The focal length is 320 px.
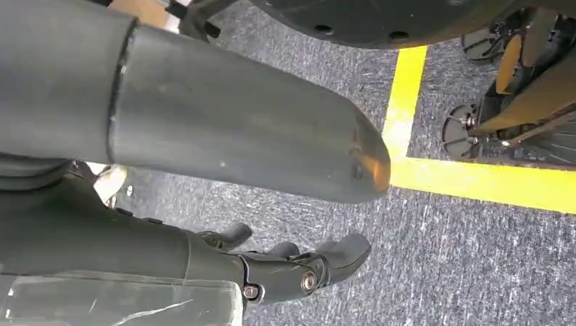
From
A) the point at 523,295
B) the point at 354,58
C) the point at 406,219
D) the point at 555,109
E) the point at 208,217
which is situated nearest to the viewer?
the point at 555,109

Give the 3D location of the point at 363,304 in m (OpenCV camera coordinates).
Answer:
(0.156, 0.292, 0.646)

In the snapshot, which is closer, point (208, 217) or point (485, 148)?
point (485, 148)

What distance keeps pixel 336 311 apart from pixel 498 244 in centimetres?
34.8

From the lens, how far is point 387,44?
14.8cm

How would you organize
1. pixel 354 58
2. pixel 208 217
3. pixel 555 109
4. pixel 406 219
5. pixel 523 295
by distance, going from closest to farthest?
pixel 555 109 < pixel 523 295 < pixel 406 219 < pixel 354 58 < pixel 208 217

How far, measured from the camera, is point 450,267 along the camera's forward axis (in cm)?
55.7

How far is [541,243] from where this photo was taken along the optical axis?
479mm

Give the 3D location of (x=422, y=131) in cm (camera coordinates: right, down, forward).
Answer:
(27.4, -6.4, 64.6)

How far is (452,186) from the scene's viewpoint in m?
0.586

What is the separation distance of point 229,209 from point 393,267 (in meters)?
0.563

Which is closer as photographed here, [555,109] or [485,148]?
[555,109]

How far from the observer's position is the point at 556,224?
18.56 inches

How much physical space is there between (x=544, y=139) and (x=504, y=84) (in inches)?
9.57

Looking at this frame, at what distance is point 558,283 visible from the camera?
0.456 meters

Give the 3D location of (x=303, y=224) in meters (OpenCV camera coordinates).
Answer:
(0.039, 0.158, 0.803)

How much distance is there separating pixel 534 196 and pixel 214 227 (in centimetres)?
85.7

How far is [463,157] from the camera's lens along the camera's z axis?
57.3 cm

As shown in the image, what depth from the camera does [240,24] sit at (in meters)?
1.208

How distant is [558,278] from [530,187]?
136 millimetres

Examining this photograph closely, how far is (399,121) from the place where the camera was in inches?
26.97

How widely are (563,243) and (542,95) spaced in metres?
0.298

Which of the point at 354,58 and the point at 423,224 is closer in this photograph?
the point at 423,224
